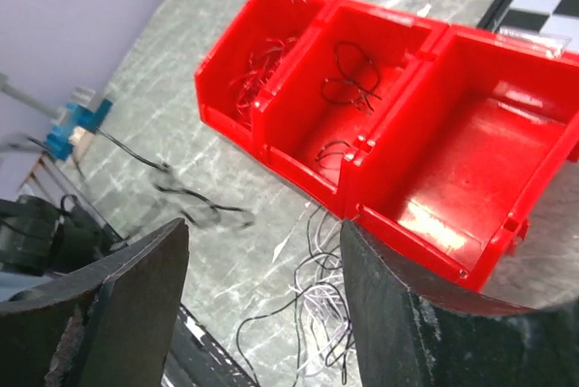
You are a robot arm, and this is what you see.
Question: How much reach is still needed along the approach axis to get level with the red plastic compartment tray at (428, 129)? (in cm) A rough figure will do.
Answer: approx. 17cm

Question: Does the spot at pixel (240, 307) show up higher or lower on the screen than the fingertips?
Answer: lower

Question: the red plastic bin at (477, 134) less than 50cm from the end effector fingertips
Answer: yes

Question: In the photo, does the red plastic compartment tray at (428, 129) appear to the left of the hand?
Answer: no

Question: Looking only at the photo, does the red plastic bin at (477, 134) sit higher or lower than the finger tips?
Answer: higher

